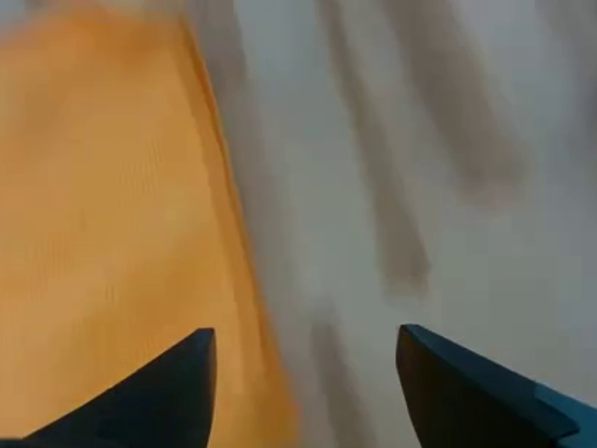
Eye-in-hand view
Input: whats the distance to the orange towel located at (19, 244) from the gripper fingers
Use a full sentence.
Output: Distance from the claw tips to the orange towel located at (19, 244) is estimated at 136 mm.
